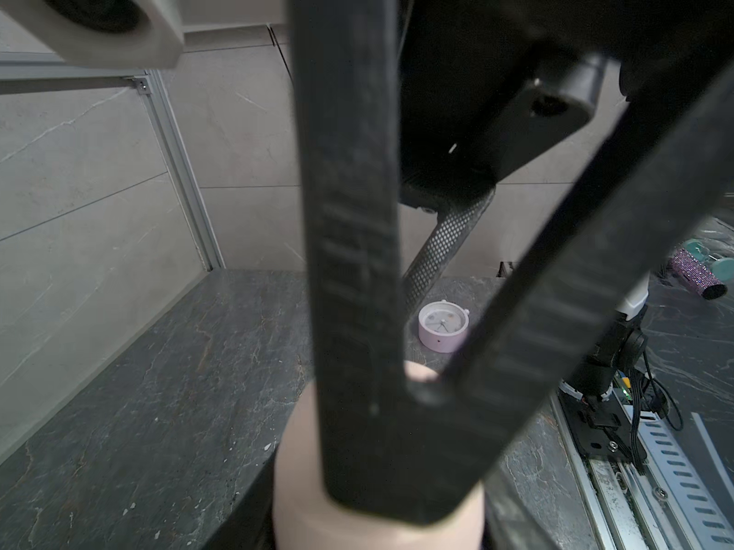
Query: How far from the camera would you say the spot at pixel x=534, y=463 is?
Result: about 14.1 in
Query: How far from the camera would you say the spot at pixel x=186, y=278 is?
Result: about 30.3 in
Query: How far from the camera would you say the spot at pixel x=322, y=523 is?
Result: about 2.3 in
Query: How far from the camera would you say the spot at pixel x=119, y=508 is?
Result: about 14.5 in
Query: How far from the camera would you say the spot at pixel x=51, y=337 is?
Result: about 20.0 in
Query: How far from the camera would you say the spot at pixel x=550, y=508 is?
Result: about 12.7 in
